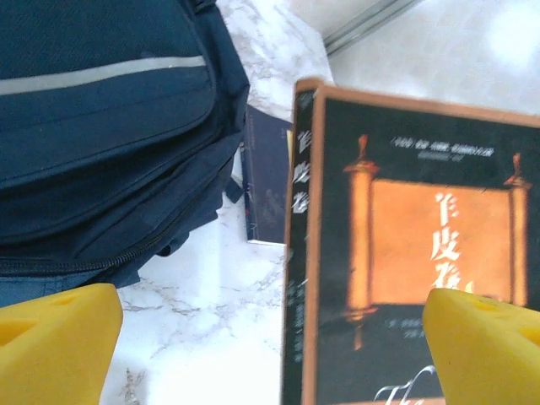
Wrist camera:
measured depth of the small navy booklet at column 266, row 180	42.2 centimetres.
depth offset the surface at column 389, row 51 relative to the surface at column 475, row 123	51.5 centimetres.
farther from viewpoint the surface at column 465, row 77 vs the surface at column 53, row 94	The surface at column 465, row 77.
